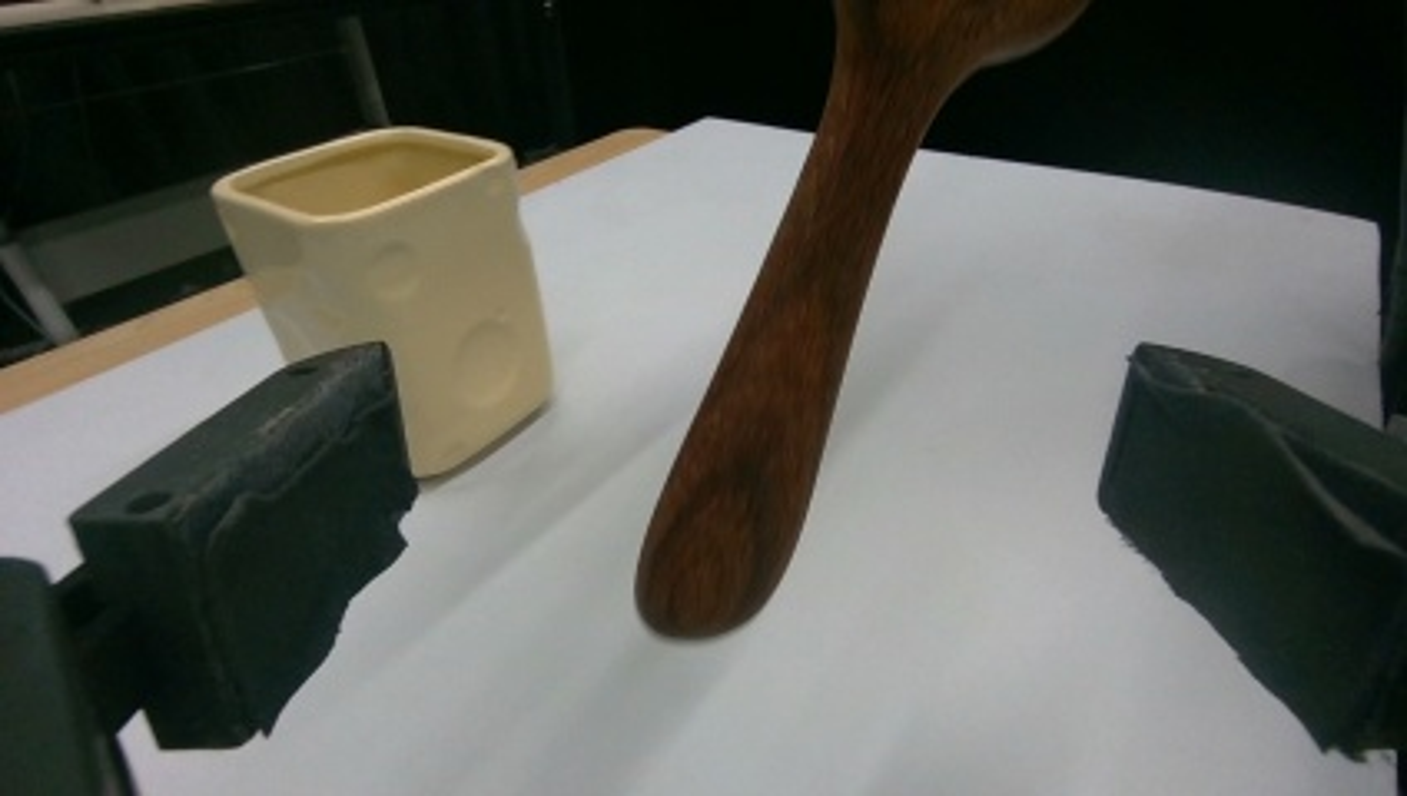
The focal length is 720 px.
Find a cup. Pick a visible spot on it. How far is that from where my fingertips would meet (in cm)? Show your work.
Where the fingertips would meet: at (768, 411), depth ≈ 11.2 cm
Cup: at (373, 227), depth ≈ 21.7 cm
Ahead = object depth - fingertip depth = 21.7 - 11.2 = 10.5 cm
Right of the fingertips ≈ -11.0 cm
Down from the fingertips ≈ -5.4 cm
Distance = √(ahead² + right² + down²) = √(10.5² + (-11.0)² + (-5.4)²) = 16.1 cm
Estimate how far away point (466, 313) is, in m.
0.25
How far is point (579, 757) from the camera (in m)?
0.19
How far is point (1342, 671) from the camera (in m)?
0.06
